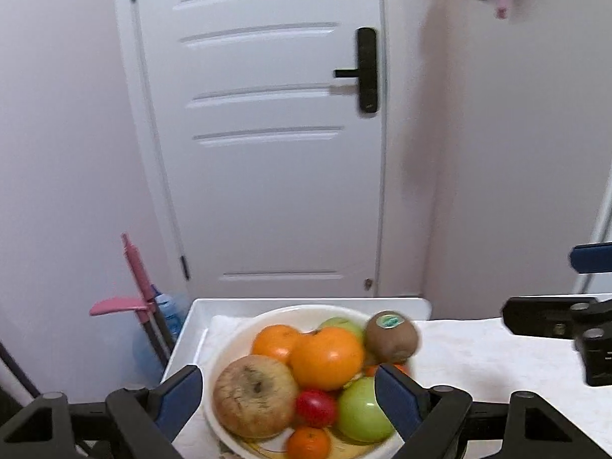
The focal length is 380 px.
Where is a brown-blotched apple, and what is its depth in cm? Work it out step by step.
Location: (254, 401)
Endpoints: (212, 390), (295, 406)
Size in the image = sqrt((295 - 212)^2 + (406 - 390)^2) = 85 px
Physical size ≈ 6.8 cm
Distance = focal length * physical size / size in the image = 380 * 6.8 / 85 = 30.4 cm
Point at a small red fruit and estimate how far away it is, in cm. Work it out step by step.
Location: (316, 406)
Endpoints: (296, 409), (336, 409)
Size in the image = 336 - 296 = 40 px
Physical size ≈ 3.2 cm
Distance = focal length * physical size / size in the image = 380 * 3.2 / 40 = 30.4 cm
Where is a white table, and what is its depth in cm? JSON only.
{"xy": [294, 303], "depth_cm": 42.1}
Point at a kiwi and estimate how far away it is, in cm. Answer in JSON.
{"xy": [392, 336], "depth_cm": 32.1}
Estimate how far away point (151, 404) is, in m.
0.11
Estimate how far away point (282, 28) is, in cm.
93.8
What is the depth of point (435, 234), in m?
1.27
